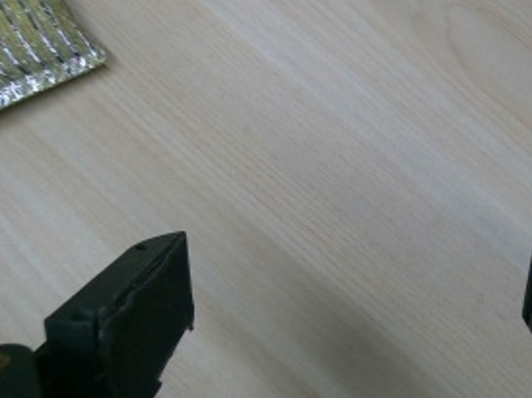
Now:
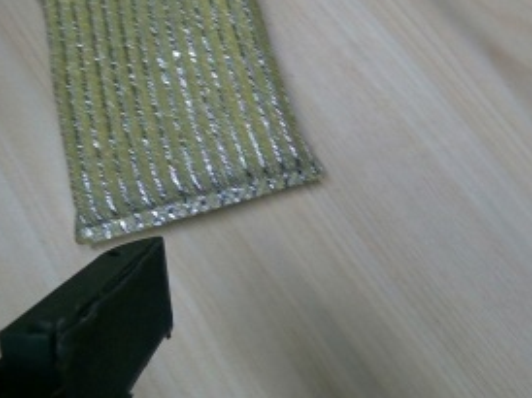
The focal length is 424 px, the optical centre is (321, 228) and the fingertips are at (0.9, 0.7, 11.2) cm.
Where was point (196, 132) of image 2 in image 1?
out of view
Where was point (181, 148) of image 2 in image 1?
out of view
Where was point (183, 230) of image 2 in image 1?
out of view
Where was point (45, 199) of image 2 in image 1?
out of view
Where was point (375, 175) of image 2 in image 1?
[166, 52]
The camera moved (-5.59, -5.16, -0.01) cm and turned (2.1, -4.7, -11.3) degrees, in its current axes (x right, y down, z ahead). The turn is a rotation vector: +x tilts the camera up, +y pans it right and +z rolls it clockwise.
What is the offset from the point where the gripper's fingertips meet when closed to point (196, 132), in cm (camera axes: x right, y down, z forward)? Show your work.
Match in image 1: out of view, so can't triangulate
Estimated depth ≈ 17.5 cm
Right of the camera = (x - centre x) × depth / focal length = (196 - 321) × 17.5 / 424 = -5.2 cm
Down from the camera = (y - centre y) × depth / focal length = (132 - 228) × 17.5 / 424 = -4.0 cm
Offset = (right, down, depth) - fingertips = (-5.2, -4.0, 17.5) - (0.9, 0.7, 11.2) = (-6.1, -4.7, 6.3) cm
Would closing now pinch that exact spot? no
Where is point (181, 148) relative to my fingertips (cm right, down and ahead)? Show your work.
Match in image 1: out of view, so can't triangulate
Estimated depth ≈ 17.2 cm
Right of the camera = (x - centre x) × depth / focal length = (181 - 321) × 17.2 / 424 = -5.7 cm
Down from the camera = (y - centre y) × depth / focal length = (148 - 228) × 17.2 / 424 = -3.2 cm
Offset = (right, down, depth) - fingertips = (-5.7, -3.2, 17.2) - (0.9, 0.7, 11.2) = (-6.6, -3.9, 6.0) cm
Would closing now pinch that exact spot? no
